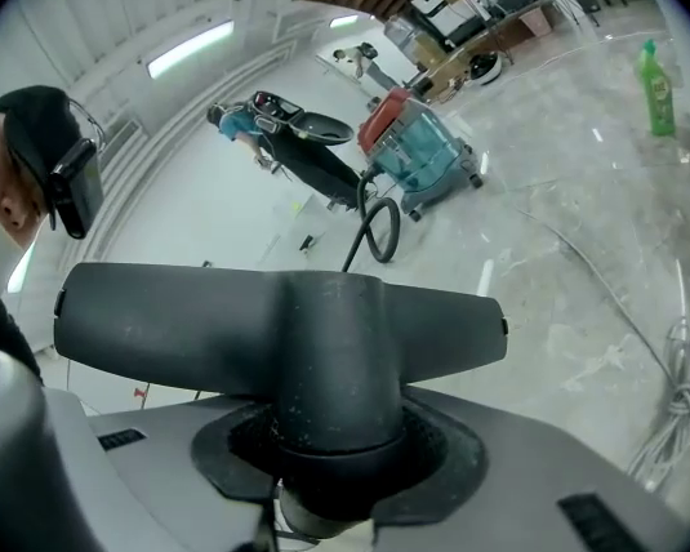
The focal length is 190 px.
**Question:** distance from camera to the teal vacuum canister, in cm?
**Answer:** 60.2

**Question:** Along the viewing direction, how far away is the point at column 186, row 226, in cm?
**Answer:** 229.8

